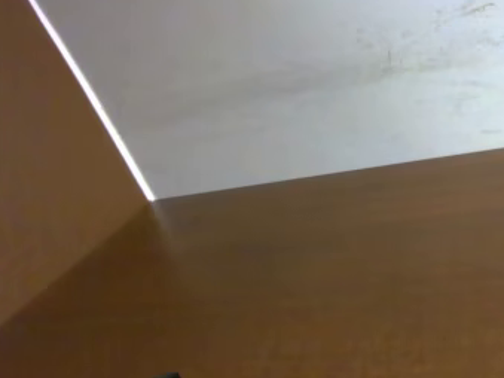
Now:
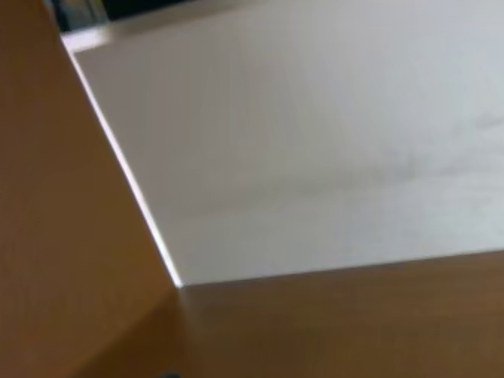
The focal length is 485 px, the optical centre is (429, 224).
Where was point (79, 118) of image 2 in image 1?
[15, 14]
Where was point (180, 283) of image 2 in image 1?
[153, 197]
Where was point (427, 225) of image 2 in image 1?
[407, 127]
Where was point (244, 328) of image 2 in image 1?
[221, 237]
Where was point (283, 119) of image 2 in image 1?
[245, 12]
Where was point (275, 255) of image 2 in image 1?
[250, 164]
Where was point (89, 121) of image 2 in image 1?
[28, 18]
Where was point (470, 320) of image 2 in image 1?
[452, 220]
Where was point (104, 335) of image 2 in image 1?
[77, 250]
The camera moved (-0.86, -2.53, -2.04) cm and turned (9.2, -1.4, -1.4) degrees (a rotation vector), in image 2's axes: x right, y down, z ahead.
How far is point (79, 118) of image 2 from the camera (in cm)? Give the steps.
Match in image 1: (15, 14)
Lens distortion: too large to triangulate
Depth: about 63.3 cm
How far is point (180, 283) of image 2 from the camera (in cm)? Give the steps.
Match in image 1: (153, 197)
Lens distortion: small
With the camera's turn undone = (153, 197) rotated by (-9.2, 1.4, 1.4) degrees = (168, 268)
Parallax in y = 268 - 283 = -15 px
Pixels from centre = 268 - 224 = 44 px
Depth = (focal length * move down - pixels from centre * move ahead) / parallax = (485 * (-2.53) - 44 * (-2.04)) / (-15) = (-1227.05 - (-89.76)) / (-15) = -1137.29 / (-15) = 75.8 cm
